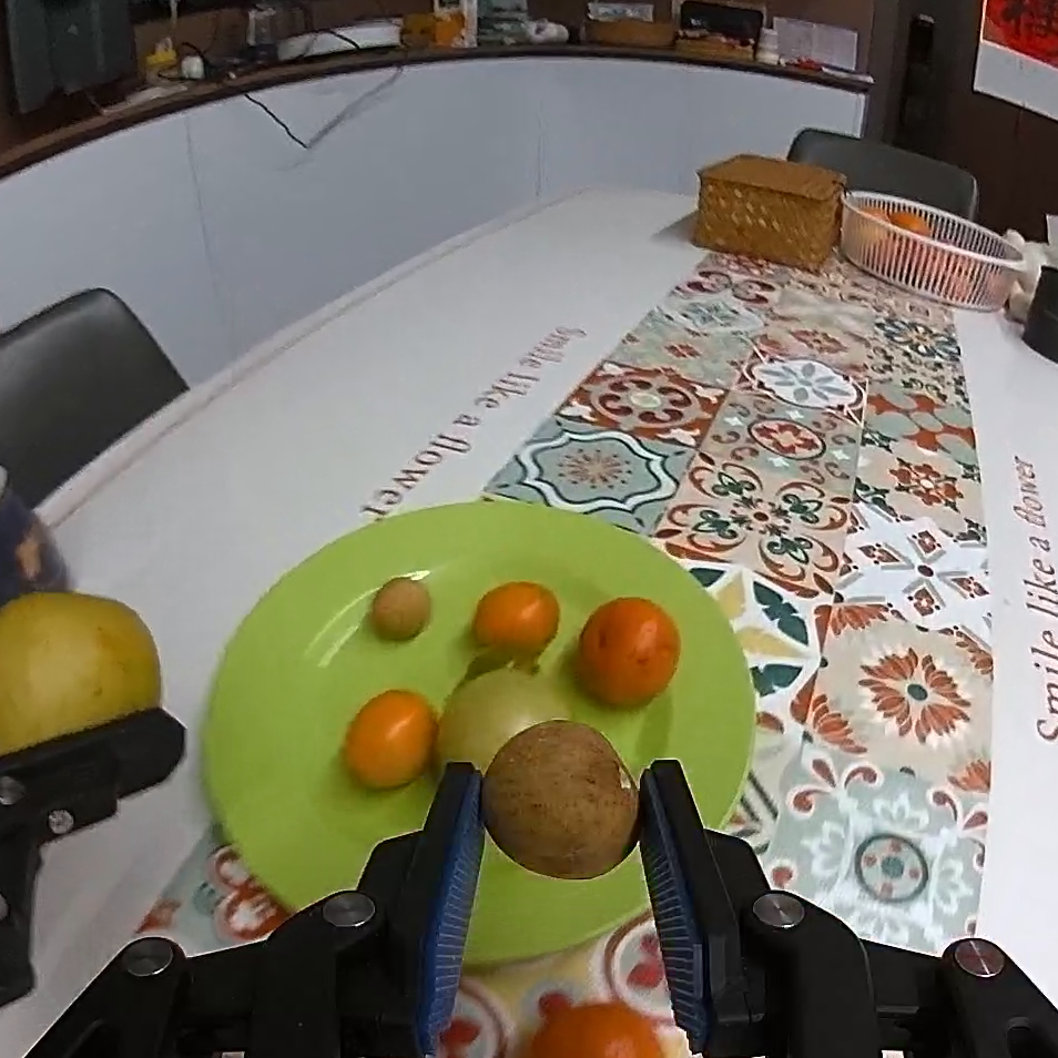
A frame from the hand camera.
In the image, should the pink basket seen at (x=967, y=266) move up or down to reach the lime-green plate seen at (x=302, y=662)? Answer: Down.
The dark blue mug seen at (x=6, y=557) is the target. Does the pink basket seen at (x=967, y=266) need to go farther from the camera or closer to it to reach it? Answer with one word. Answer: Closer.
In the wrist camera image, which vertical direction is the pink basket seen at (x=967, y=266) from the brown kiwi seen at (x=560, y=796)? Reply with down or up. Answer: Up.
camera-relative depth of the lime-green plate seen at (x=302, y=662) versus the brown kiwi: closer or farther? Answer: Farther.
Across the image, toward the pink basket seen at (x=967, y=266), which way does the dark blue mug need to go? Left or right? Answer: Right.
